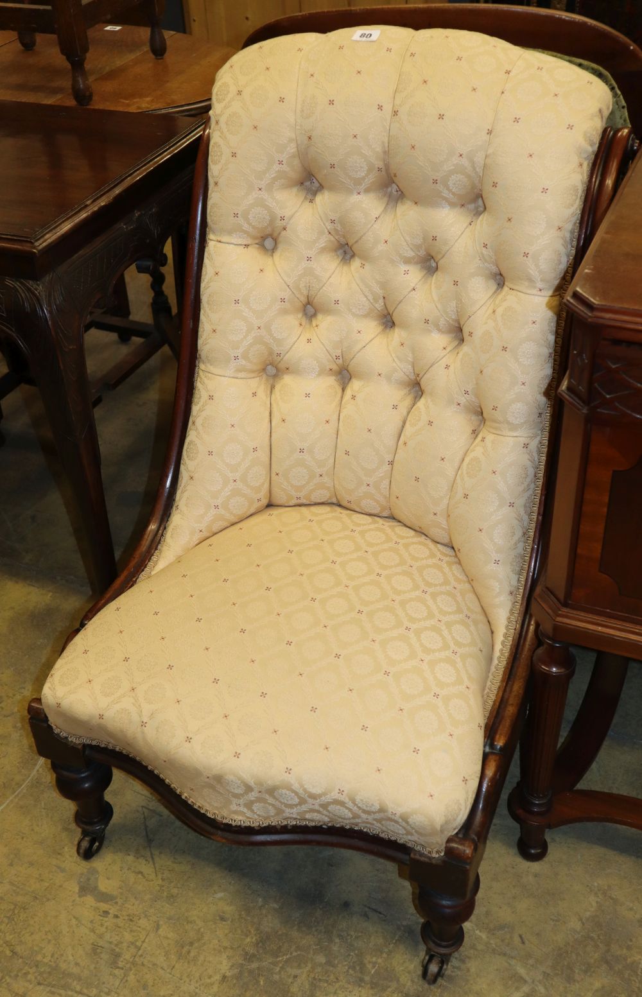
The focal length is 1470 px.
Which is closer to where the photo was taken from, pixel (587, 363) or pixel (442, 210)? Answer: pixel (587, 363)
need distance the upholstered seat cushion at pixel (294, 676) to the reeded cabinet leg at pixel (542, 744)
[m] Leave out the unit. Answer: 0.35
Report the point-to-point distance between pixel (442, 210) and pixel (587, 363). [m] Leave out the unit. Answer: 0.42
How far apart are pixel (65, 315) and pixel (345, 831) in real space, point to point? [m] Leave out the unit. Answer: 0.79
